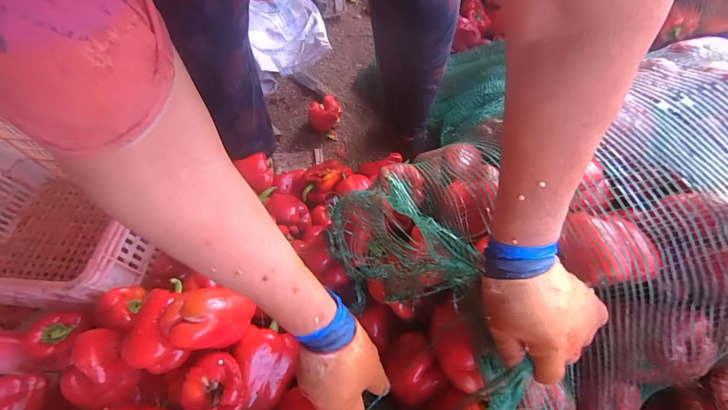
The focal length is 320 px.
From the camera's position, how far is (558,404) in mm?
354

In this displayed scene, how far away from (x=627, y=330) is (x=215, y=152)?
0.440m

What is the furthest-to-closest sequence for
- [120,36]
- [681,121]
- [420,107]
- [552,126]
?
1. [420,107]
2. [681,121]
3. [552,126]
4. [120,36]

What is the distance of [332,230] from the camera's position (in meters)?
0.482

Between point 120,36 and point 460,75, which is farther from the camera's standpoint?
point 460,75

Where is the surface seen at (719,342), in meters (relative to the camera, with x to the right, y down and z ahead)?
(0.350, 0.135, 0.320)

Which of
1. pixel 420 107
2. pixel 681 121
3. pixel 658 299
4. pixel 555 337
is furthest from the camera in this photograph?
pixel 420 107

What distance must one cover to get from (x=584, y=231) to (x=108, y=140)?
408 millimetres

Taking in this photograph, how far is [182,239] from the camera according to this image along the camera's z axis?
0.248m

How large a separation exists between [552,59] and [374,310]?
1.214 ft

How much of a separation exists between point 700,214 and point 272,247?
39.4 centimetres

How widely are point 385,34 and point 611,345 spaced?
2.163 ft

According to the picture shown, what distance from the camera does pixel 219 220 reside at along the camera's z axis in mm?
254

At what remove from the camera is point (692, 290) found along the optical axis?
306 millimetres

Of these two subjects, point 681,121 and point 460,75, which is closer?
point 681,121

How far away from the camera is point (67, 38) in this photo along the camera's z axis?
156 millimetres

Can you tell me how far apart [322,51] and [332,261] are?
51.6 centimetres

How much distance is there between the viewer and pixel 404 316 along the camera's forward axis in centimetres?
43.4

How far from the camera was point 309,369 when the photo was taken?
0.338 metres

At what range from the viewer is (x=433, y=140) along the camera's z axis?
2.946 ft

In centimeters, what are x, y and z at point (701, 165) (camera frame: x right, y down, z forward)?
(34.0, -4.0, 32.7)

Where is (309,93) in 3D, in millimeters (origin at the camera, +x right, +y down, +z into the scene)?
(-177, -362, 1058)

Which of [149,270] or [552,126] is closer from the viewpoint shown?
[552,126]
